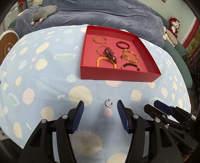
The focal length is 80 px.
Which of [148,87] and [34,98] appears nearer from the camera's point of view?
[34,98]

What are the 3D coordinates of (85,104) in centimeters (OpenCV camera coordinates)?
(-3.3, 5.0, 16.0)

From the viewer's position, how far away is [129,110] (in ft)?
0.297

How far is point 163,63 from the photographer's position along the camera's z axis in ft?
1.075

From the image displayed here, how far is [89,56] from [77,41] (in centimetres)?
10.4

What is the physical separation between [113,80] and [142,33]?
37.81 inches

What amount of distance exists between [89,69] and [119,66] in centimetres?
11.5

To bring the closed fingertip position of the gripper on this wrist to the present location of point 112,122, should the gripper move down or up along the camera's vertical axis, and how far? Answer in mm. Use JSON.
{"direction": "down", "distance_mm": 55}

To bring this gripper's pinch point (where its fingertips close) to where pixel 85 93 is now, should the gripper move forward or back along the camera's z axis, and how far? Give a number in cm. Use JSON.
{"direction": "forward", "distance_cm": 4.2}

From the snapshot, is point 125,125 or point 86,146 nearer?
point 125,125

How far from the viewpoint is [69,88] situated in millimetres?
170

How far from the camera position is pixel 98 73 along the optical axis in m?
0.170

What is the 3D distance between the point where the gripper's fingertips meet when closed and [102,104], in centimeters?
4.1

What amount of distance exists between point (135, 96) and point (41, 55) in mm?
332

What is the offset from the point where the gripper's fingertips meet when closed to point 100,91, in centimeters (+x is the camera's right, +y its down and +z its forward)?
(0.2, -1.2, 5.2)

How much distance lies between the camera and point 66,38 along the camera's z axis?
0.879 ft

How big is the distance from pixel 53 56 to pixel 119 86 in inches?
8.75

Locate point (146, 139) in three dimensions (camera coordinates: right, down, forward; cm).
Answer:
(12.3, 15.4, 13.3)

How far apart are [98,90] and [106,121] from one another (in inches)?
2.85

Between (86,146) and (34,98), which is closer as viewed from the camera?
(86,146)

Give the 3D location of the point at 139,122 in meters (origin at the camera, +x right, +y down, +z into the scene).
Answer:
(0.041, 0.043, 0.064)

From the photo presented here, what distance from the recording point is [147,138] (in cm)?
13.4

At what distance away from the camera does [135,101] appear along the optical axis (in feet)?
0.604

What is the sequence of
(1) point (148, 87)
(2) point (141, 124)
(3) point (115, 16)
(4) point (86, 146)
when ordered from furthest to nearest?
(3) point (115, 16), (1) point (148, 87), (4) point (86, 146), (2) point (141, 124)

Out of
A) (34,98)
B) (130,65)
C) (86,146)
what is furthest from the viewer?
(130,65)

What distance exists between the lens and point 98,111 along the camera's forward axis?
15.8 centimetres

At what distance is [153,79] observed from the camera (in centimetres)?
21.2
